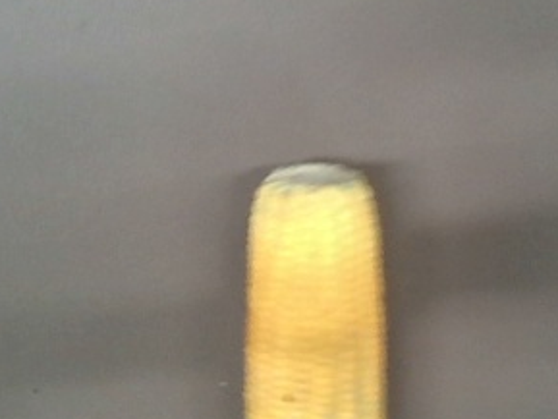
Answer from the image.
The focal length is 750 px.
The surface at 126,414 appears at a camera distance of 32 cm.
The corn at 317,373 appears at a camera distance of 24 cm.
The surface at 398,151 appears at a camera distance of 26 cm.
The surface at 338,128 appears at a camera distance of 26 cm.
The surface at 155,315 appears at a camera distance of 30 cm.
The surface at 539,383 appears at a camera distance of 29 cm.
